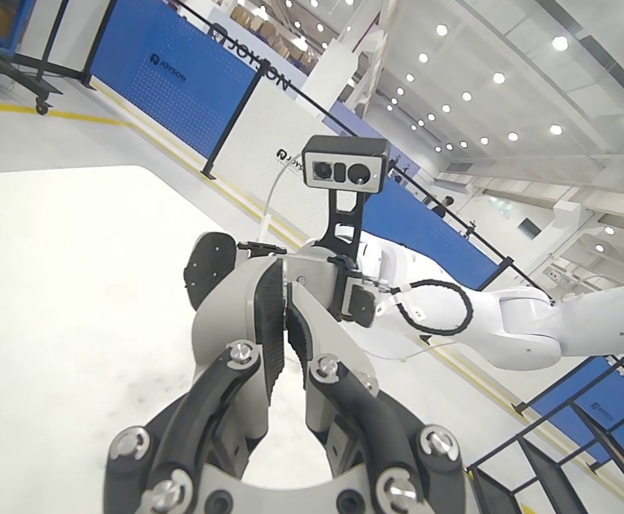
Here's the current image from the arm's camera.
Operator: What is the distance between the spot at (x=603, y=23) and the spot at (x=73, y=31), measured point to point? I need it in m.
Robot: 5.194 m or so.
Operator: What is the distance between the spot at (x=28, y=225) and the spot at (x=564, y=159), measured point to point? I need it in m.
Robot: 7.617 m or so.
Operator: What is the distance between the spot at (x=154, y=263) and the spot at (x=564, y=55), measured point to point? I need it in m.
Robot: 5.620 m or so.
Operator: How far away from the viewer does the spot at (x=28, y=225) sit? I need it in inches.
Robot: It's roughly 13.5 in from the lens.
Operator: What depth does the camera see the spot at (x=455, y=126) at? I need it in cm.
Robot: 698.8 cm.
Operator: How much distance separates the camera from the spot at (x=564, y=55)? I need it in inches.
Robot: Its depth is about 160.8 in.
